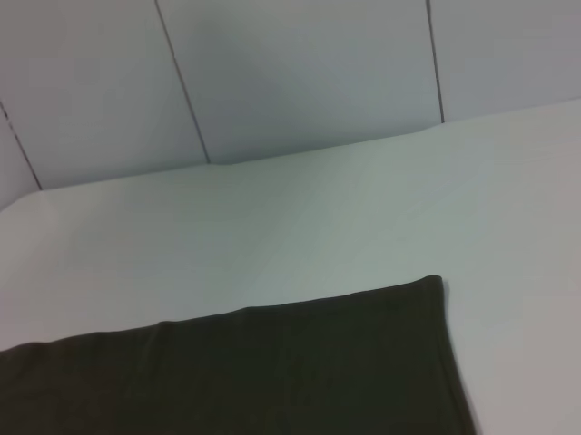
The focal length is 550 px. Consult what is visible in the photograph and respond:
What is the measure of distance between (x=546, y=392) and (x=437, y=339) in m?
0.086

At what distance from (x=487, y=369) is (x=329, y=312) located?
0.143 m

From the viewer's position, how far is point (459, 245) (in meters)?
0.517

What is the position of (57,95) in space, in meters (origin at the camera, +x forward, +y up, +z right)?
(0.966, 0.217, -0.414)

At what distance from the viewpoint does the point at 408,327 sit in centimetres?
42.5

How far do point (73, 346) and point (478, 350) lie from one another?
0.366 meters

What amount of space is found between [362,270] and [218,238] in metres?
0.218

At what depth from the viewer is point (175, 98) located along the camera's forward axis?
0.908m

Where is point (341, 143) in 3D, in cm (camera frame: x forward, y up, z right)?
(87.4, 12.1, 7.3)

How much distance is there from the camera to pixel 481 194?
0.603 meters

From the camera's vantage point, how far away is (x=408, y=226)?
0.576 meters

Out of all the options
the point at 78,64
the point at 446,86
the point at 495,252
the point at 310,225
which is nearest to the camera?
the point at 495,252

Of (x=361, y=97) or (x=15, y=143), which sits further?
(x=15, y=143)

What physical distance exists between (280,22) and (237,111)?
15.8cm

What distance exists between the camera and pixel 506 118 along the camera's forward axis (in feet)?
2.611

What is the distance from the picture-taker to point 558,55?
753 mm

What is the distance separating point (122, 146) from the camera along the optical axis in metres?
0.979

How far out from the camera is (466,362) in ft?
1.238

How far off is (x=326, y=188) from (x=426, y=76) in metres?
0.233

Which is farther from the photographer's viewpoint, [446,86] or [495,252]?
[446,86]

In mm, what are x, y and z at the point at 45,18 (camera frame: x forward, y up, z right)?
(904, 328, -407)

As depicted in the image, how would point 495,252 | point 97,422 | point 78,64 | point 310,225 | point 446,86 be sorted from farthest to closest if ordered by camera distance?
point 78,64, point 446,86, point 310,225, point 495,252, point 97,422

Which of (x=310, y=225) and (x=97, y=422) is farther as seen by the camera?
(x=310, y=225)
